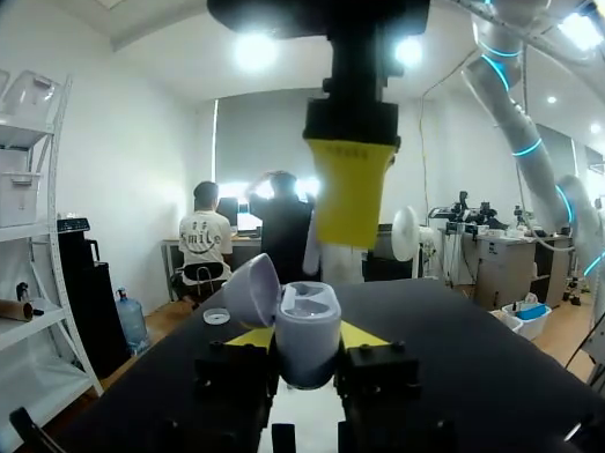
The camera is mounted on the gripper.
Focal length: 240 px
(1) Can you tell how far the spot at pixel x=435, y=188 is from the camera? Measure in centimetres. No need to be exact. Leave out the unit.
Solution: 269
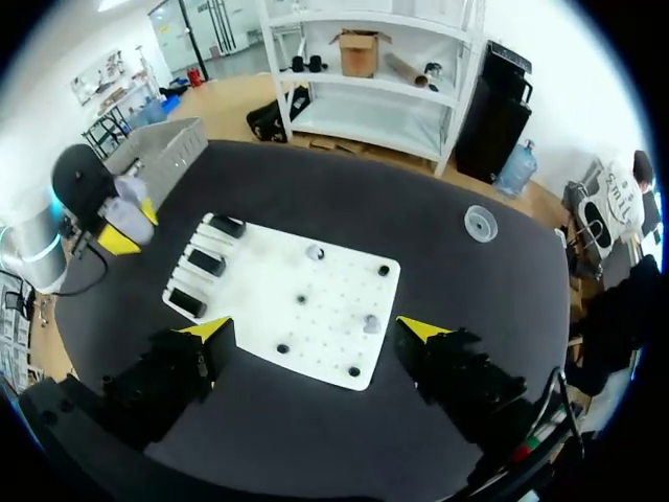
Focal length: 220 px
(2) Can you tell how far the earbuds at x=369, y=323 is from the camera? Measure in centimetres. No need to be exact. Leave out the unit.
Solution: 20
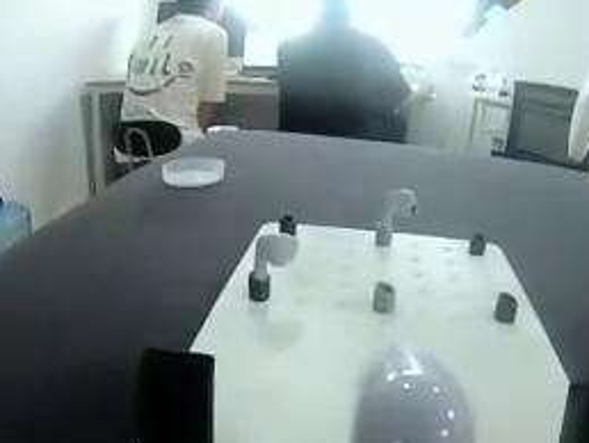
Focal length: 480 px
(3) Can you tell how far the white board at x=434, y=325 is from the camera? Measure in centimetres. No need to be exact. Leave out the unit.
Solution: 21
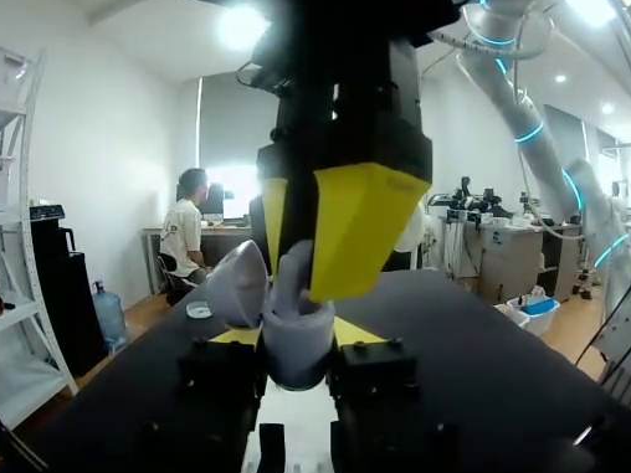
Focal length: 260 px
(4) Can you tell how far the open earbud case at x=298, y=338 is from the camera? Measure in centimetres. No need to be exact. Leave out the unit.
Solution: 7
